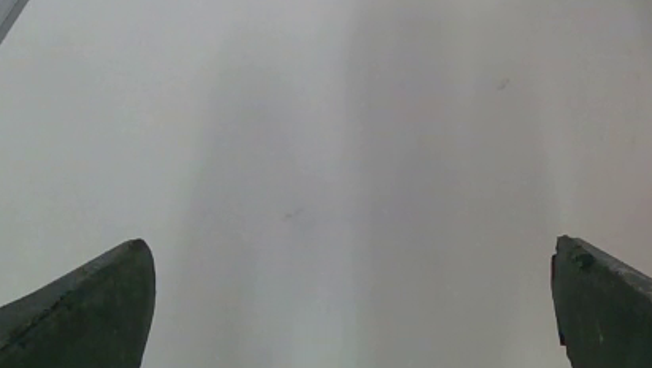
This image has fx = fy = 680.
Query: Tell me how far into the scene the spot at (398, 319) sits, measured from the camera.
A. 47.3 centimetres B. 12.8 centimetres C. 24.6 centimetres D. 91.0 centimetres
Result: C
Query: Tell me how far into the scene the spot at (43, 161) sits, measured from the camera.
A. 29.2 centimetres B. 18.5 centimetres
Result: A
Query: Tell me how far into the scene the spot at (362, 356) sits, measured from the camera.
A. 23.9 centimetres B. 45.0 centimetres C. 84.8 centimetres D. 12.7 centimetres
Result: A
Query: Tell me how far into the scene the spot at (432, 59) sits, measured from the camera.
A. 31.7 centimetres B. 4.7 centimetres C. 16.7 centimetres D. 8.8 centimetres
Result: A
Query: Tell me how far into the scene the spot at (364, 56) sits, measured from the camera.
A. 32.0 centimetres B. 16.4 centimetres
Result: A
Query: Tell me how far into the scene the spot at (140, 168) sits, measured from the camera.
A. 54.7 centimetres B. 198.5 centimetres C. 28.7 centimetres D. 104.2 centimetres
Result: C
